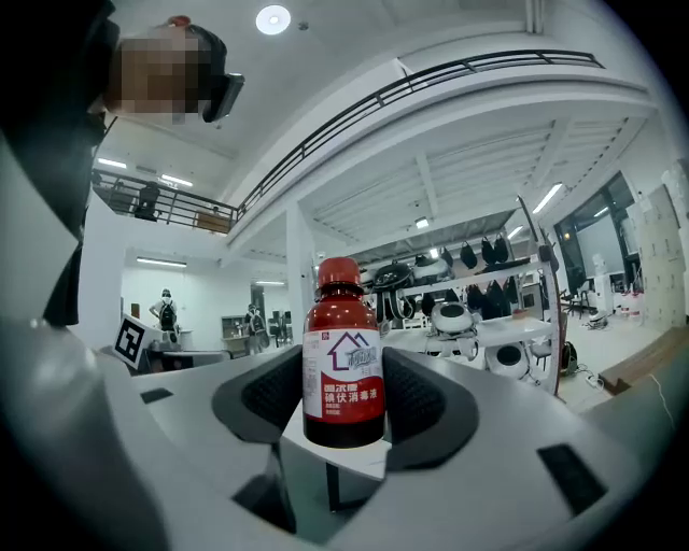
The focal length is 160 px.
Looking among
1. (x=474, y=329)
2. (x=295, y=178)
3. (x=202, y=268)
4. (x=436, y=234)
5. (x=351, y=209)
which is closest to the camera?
(x=474, y=329)

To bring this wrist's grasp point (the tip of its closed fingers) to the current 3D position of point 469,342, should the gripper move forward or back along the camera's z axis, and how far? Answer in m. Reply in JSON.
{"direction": "forward", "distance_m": 0.753}

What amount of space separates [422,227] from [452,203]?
2166mm

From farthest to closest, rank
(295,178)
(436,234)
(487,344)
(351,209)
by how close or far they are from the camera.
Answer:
(351,209)
(295,178)
(436,234)
(487,344)

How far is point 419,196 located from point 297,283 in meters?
2.22

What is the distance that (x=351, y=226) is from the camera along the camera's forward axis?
319.6cm

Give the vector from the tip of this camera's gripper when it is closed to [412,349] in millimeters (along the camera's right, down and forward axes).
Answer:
(479, 492, 946)

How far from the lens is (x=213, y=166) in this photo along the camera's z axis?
10.892 ft

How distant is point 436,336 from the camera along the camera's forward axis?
3.525 feet

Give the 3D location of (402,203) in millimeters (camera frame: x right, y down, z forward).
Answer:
(925, -1143, 2520)

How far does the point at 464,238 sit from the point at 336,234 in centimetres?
235.6

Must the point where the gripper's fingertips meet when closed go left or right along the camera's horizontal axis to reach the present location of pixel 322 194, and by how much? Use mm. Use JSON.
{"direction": "left", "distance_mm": 265}

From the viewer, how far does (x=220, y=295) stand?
3.75 metres

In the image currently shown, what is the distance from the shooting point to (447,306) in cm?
113.6

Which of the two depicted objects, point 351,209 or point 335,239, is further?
point 335,239

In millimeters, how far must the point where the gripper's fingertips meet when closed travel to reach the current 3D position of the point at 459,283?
1112

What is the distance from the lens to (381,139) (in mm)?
1207

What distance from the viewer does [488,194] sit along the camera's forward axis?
215.9 centimetres

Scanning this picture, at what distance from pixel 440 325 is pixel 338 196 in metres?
2.00

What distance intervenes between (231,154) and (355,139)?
12.922 feet

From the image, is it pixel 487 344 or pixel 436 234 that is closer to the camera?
pixel 487 344

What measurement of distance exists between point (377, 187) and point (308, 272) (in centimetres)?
147.3

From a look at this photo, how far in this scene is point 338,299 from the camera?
0.09 m

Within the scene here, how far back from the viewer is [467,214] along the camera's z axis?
0.93 m

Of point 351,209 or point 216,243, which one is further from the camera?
point 216,243

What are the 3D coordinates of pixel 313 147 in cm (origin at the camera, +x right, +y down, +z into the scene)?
(-50.2, -192.4, 213.5)

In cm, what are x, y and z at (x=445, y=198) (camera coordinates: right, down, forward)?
(166.3, -125.0, 237.1)
